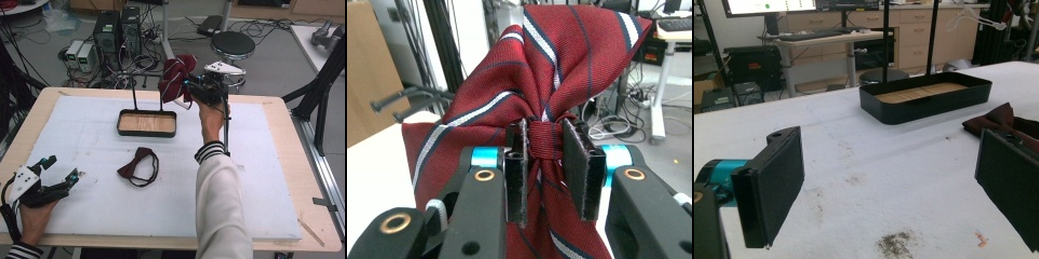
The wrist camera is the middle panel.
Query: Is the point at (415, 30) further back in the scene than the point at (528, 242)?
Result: Yes.
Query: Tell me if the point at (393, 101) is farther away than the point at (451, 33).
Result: No.
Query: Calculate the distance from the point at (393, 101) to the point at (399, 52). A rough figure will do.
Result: 226 cm.
